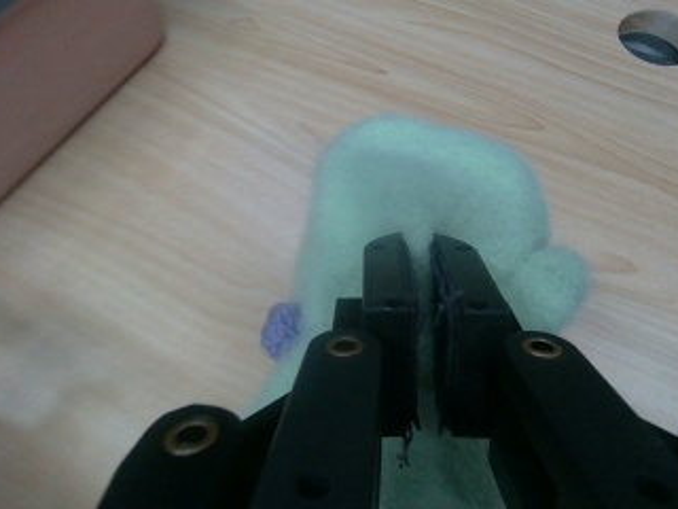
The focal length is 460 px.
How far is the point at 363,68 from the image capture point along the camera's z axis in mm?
281

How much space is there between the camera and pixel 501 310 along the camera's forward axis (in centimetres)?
7.4

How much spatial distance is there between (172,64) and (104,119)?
2.13 inches

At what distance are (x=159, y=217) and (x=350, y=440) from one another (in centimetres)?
22.0

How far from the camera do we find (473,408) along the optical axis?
76 mm

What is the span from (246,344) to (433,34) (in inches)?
8.74

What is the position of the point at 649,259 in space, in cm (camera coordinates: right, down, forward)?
(15.2, 0.3, 21.4)

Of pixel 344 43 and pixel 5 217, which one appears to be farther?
pixel 344 43

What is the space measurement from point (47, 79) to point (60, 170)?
0.048m

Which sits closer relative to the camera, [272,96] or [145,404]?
[145,404]

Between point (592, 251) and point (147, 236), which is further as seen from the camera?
point (147, 236)

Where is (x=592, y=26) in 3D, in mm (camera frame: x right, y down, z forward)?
(163, -147, 284)

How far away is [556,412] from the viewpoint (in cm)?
5.5

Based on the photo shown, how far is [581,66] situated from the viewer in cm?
27.0

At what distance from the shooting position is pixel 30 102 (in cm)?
24.3

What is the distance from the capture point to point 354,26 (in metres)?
0.298

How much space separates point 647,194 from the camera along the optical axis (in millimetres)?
229
